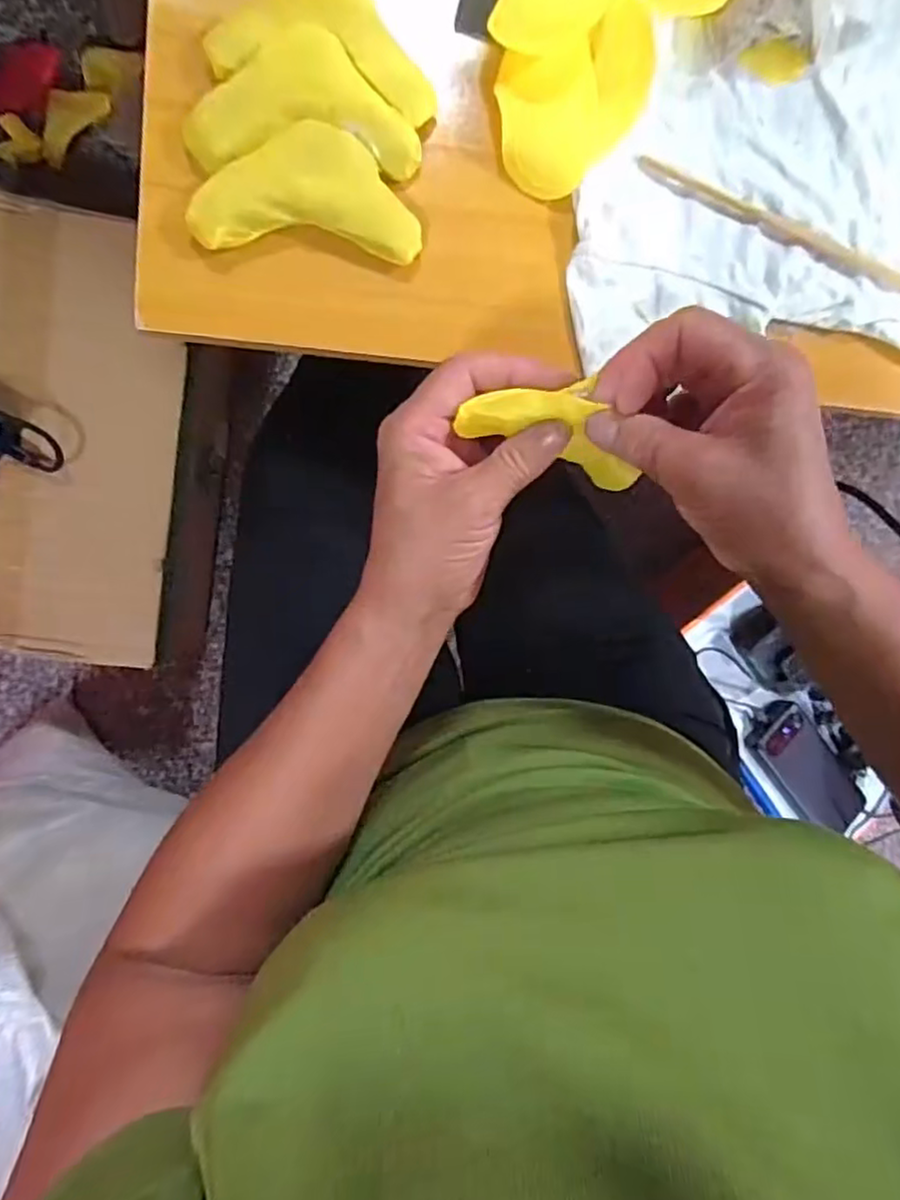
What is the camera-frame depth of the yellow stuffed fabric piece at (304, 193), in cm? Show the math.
Edge pixels: (185, 212), (422, 230)
Physical size across the view ≈ 11.8 cm
Apparent size = √((422 - 185)² + (230 - 212)²) = 238 px
Focal length ≈ 660 px
Distance = focal length · physical size / apparent size = 660 · 11.8 / 238 = 32.7 cm
